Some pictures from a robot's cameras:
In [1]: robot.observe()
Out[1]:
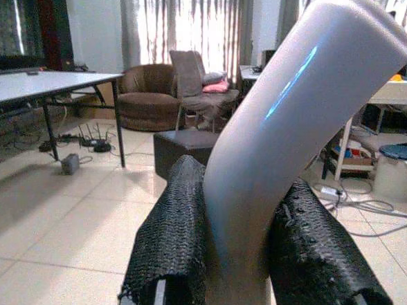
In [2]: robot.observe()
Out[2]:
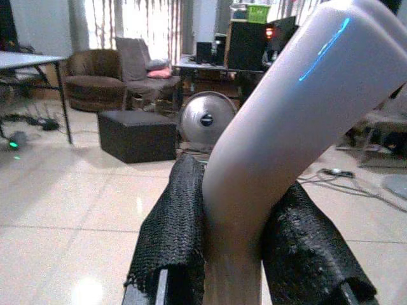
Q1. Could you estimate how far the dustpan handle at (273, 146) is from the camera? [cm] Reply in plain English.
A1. 6 cm from the camera.

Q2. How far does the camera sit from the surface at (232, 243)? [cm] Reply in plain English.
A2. Maybe 7 cm.

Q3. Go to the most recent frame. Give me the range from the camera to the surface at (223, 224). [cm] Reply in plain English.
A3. Close to 7 cm.

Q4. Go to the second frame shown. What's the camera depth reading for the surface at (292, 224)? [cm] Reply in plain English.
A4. Around 6 cm.

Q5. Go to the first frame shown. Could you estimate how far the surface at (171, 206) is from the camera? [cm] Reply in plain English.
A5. Close to 7 cm.

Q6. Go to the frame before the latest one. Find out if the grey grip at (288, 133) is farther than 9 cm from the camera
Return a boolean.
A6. False

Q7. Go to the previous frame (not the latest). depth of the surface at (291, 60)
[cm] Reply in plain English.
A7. It's 6 cm away.

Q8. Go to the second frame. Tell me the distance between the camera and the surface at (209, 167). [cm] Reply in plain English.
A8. Looks like 8 cm.

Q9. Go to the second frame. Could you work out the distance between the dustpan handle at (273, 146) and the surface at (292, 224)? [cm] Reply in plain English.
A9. ~2 cm

